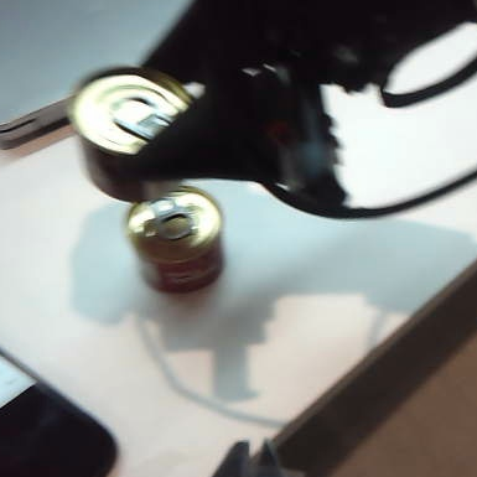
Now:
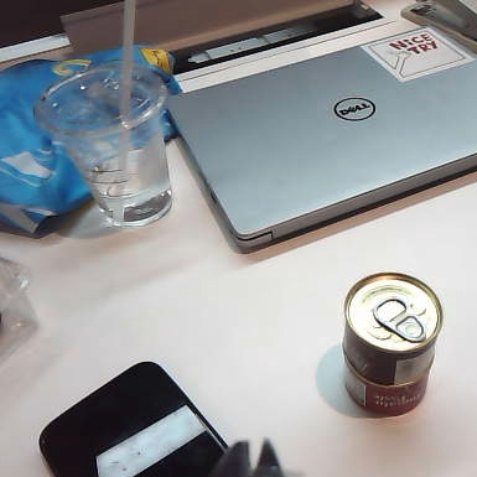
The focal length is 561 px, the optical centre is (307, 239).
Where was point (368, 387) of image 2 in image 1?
[160, 266]
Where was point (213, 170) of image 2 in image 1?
out of view
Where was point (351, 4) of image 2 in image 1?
out of view
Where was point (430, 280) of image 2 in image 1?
hidden
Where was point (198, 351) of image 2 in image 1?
out of view
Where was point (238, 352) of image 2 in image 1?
[11, 258]
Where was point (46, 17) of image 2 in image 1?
out of view
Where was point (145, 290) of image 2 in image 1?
out of view
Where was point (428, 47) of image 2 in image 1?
out of view
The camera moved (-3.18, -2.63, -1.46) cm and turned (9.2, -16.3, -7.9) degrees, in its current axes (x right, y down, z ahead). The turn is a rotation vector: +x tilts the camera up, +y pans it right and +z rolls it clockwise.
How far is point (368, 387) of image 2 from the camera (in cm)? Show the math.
Same point in image 1: (160, 266)
Lens distortion: small
With the camera's turn undone = (160, 266) rotated by (-9.2, 16.3, 7.9) degrees = (313, 346)
Disparity in x = 313 - 368 = -55 px
Pixels from centre = 313 - 307 = 6 px
Depth = (focal length * move right - pixels from centre * move ahead) / disparity = (561 * (-3.18) - 6 * (-1.46)) / (-55) = (-1783.98 - (-8.76)) / (-55) = -1775.22 / (-55) = 32.3 cm
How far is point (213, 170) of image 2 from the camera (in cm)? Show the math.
Same point in image 1: out of view, so can't triangulate
Estimated depth ≈ 48.4 cm
